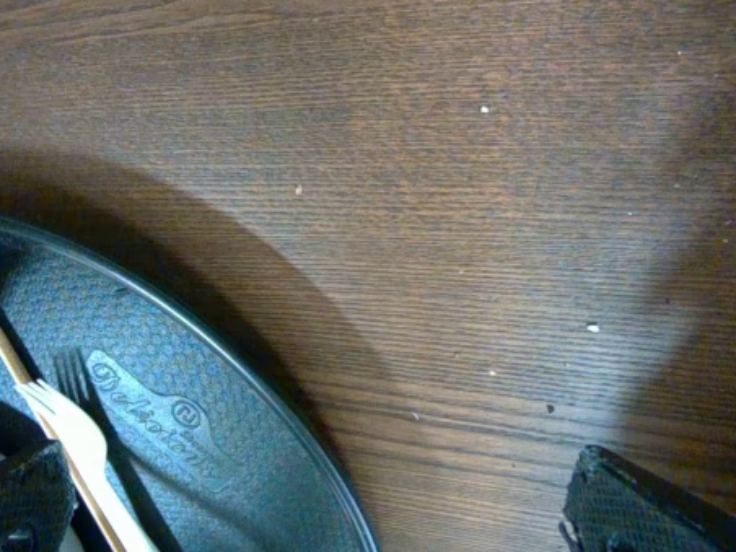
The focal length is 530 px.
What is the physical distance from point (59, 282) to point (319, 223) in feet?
0.404

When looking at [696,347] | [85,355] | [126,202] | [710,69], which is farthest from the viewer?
[85,355]

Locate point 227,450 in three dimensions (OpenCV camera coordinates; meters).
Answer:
(-0.063, 0.078, 0.230)

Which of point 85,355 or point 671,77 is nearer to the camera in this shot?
point 671,77

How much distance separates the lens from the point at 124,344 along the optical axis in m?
0.222

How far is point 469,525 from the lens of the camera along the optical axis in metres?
0.220

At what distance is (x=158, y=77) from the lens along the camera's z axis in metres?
0.181

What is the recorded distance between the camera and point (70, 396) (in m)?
0.241

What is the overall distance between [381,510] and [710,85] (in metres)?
0.192

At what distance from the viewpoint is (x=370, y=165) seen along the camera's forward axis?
176mm

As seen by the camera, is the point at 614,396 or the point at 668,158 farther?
the point at 614,396

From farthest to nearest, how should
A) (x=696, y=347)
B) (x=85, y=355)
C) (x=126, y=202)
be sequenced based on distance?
(x=85, y=355)
(x=126, y=202)
(x=696, y=347)

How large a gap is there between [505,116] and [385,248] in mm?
57

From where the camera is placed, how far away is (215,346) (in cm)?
19.9

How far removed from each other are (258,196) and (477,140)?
7.8 cm

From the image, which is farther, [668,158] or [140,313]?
[140,313]

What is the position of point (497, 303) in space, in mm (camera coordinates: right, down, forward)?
(43, 9, 184)

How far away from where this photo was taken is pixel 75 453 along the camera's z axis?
0.799ft

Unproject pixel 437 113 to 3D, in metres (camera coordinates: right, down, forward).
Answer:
(0.021, -0.050, 0.167)

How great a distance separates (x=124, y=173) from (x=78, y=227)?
0.035m

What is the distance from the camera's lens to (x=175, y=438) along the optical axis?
0.771 feet

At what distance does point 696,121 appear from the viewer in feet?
0.503

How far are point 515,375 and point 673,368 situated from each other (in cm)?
4.9
